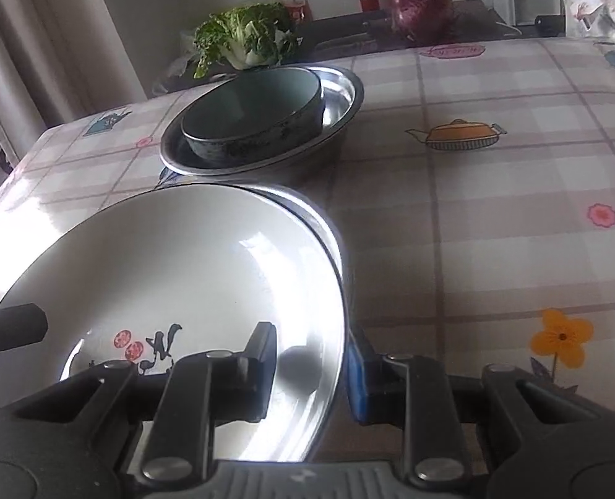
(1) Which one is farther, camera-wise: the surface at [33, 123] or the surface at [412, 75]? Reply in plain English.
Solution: Checking the surface at [33, 123] against the surface at [412, 75], the farther from the camera turns out to be the surface at [33, 123].
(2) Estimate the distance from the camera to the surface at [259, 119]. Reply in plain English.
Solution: Measured from the camera, the surface at [259, 119] is 38.5 cm away.
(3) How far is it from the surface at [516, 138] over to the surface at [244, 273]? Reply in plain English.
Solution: The actual distance between the surface at [516, 138] and the surface at [244, 273] is close to 25.2 cm.
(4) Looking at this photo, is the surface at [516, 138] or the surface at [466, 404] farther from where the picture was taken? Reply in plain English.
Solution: Between the surface at [516, 138] and the surface at [466, 404], the more distant from the lens is the surface at [516, 138].
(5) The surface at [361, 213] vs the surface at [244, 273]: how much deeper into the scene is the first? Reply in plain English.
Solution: The surface at [361, 213] is more remote from the camera than the surface at [244, 273] by 12.5 cm.
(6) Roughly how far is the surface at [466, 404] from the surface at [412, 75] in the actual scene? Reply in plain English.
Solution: Taking depth into account, the surface at [466, 404] and the surface at [412, 75] are 41.3 cm apart.
